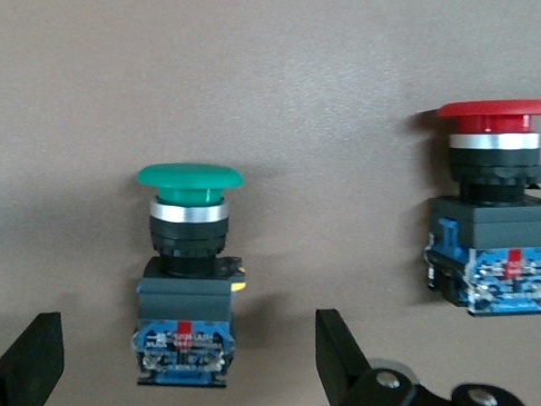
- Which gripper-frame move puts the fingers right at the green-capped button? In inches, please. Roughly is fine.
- Left by 0 in, up by 2 in, back by 0 in.
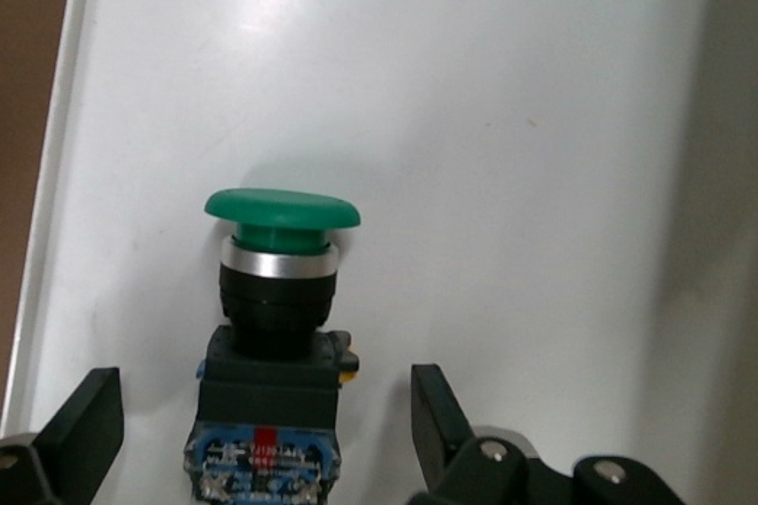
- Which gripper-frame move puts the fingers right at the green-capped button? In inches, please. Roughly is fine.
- Right by 0 in, up by 2 in, back by 1 in.
